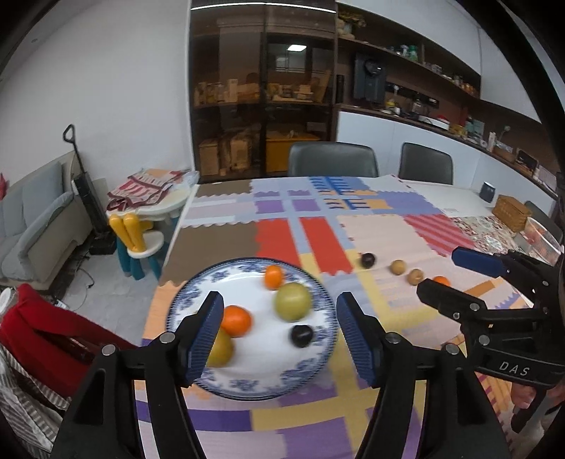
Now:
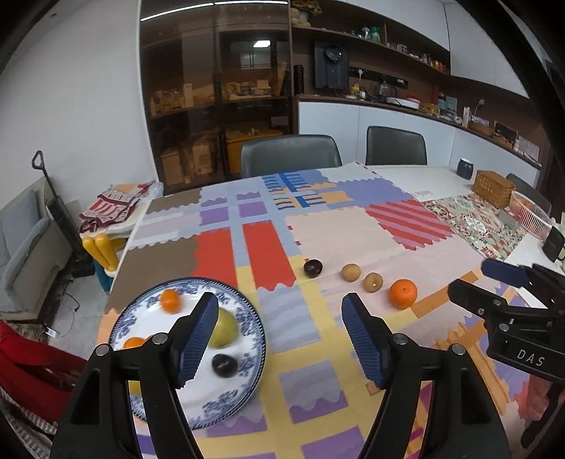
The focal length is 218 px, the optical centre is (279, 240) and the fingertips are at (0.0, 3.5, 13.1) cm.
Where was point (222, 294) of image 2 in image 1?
[291, 274]
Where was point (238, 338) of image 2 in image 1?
[310, 313]
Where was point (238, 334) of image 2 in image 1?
[309, 310]
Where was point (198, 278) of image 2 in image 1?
[265, 259]
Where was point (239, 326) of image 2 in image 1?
[311, 303]
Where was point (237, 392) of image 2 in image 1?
[313, 360]
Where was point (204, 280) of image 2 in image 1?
[272, 261]
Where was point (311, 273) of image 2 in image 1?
[366, 264]
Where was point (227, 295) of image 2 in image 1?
[297, 276]
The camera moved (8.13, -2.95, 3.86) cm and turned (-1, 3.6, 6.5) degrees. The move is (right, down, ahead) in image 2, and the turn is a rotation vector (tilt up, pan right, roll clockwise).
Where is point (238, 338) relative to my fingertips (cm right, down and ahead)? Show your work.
In image 1: (310, 313)
Lens distortion: too large to triangulate
Estimated depth ≈ 23.4 cm
Right of the camera ≈ -4.8 cm
Down from the camera ≈ 11.5 cm
Offset = (right, down, depth) − fingertips = (-4.8, 11.5, 23.4) − (0.0, 3.5, 13.1) = (-4.8, 8.0, 10.3) cm
Is that point where the fingertips would close? no
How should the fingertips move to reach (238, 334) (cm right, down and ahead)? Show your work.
In image 1: (309, 310)
Lens distortion: too large to triangulate
Estimated depth ≈ 23.7 cm
Right of the camera ≈ -4.9 cm
Down from the camera ≈ 11.2 cm
Offset = (right, down, depth) − fingertips = (-4.9, 11.2, 23.7) − (0.0, 3.5, 13.1) = (-4.9, 7.7, 10.6) cm
Is that point where the fingertips would close? no
